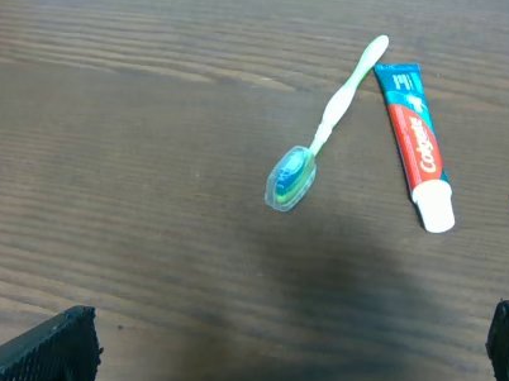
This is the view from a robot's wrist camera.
Prompt: Which side of the photo is the tube on, right or left?
Response: right

Prompt: Of the left or right border of the picture, which does the tube sit away from?
Response: left

